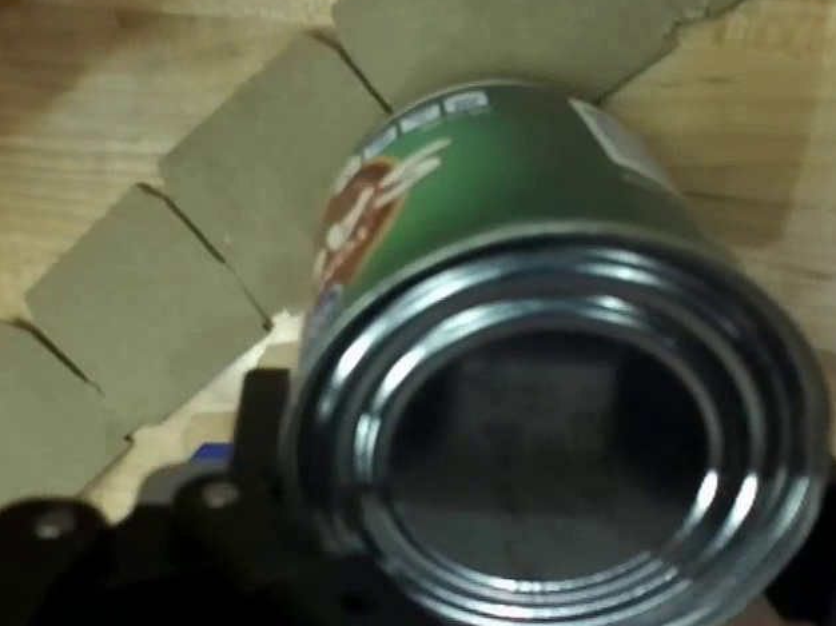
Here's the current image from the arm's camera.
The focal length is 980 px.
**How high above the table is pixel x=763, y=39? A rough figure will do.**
Its height is 0 inches.

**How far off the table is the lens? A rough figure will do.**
The camera is at 7 inches.

